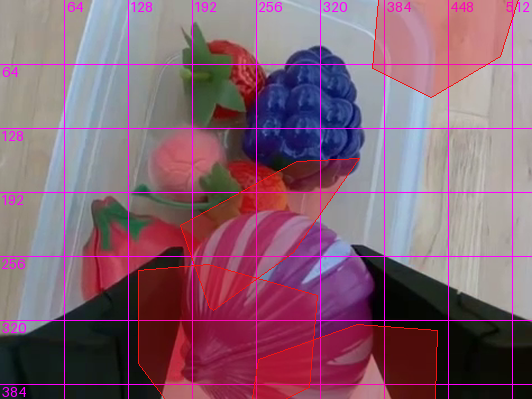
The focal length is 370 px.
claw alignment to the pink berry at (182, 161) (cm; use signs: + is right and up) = [-2.9, 2.1]
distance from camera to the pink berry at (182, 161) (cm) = 13.8
